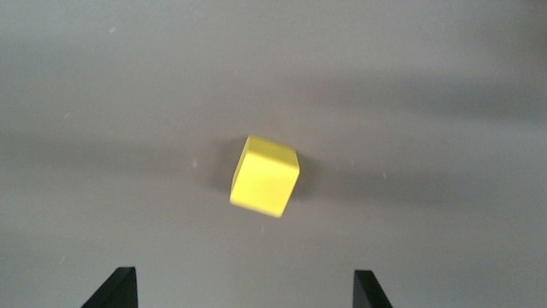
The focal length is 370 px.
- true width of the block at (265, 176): 5.4 cm
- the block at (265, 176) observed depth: 32.5 cm
